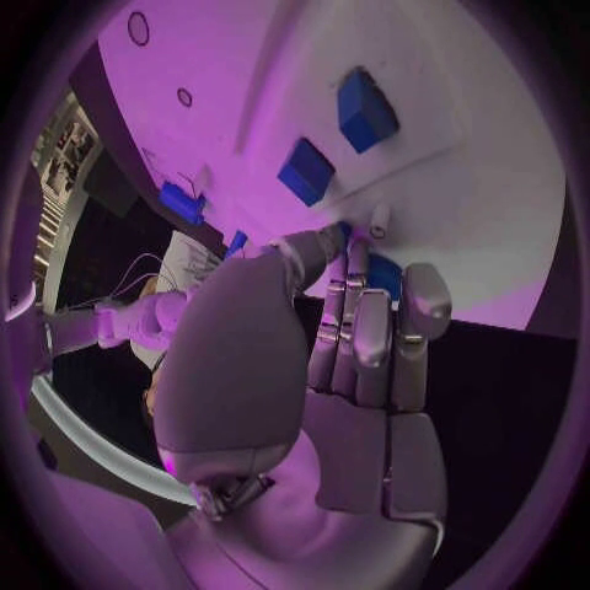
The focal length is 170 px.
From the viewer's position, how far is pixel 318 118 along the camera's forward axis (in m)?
0.060

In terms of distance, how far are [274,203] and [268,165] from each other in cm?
3.6

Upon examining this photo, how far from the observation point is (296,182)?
0.073 m

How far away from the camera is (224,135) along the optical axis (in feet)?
0.278

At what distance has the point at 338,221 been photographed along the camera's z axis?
12.0 centimetres

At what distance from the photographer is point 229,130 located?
80 millimetres

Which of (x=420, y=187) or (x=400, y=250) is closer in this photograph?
(x=420, y=187)

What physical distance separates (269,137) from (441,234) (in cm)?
11.4

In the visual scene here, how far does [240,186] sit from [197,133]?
0.175 ft

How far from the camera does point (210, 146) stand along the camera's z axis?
0.100 m

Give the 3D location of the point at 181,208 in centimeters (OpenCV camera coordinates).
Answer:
(-14.9, -9.3, 17.6)

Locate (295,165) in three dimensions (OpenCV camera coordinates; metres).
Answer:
(-0.001, -0.049, 0.068)

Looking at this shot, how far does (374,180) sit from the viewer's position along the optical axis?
75 millimetres

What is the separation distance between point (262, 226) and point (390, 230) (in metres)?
0.131

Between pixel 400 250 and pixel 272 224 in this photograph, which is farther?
pixel 272 224

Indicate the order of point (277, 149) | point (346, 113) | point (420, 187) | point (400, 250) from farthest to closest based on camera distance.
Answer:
point (400, 250) > point (277, 149) > point (420, 187) > point (346, 113)

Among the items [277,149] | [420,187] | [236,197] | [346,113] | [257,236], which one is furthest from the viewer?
[257,236]

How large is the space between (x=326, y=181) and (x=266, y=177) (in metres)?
0.056

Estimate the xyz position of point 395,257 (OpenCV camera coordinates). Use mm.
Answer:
(81, -27, 125)

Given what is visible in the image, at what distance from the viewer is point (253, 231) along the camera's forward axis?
7.88 inches

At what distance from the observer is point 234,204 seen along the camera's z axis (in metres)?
0.167

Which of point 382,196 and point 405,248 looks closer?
point 382,196

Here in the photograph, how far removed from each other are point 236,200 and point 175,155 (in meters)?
0.074
